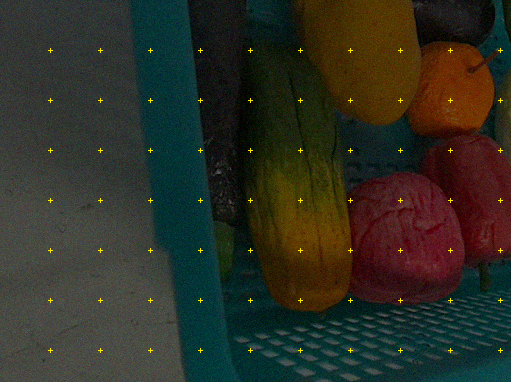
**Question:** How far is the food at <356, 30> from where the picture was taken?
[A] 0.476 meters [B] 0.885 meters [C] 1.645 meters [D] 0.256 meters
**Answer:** [D]

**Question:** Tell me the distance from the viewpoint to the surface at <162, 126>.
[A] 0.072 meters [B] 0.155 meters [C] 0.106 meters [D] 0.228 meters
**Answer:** [B]

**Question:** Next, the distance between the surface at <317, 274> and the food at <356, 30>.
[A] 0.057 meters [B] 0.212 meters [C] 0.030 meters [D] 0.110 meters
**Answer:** [D]

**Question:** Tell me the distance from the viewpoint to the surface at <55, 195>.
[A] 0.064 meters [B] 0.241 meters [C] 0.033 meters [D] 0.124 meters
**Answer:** [B]

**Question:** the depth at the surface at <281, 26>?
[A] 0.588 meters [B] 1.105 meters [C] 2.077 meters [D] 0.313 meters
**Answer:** [D]

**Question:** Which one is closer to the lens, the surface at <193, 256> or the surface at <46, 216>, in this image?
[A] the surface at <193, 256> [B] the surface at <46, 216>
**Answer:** [A]

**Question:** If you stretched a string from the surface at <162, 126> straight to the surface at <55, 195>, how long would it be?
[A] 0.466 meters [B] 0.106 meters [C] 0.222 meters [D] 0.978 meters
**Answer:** [B]

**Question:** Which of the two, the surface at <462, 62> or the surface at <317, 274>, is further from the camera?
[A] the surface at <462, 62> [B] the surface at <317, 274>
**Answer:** [A]

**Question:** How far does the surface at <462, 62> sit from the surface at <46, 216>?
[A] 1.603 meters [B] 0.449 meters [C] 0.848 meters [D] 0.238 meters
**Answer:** [D]

